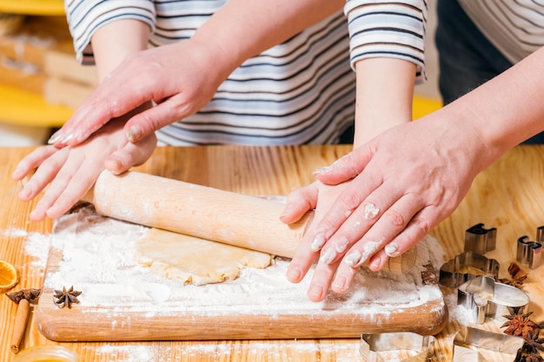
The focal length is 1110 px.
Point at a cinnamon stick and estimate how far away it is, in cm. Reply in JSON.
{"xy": [20, 324], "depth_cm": 104.2}
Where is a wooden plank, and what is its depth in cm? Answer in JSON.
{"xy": [206, 311], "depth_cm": 101.9}
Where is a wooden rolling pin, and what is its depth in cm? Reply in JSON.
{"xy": [205, 213], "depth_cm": 111.5}
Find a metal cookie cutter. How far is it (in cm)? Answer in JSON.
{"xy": [490, 298], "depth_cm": 108.6}
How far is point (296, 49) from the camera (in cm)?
136.0
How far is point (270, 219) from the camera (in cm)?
110.0
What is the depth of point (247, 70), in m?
1.366
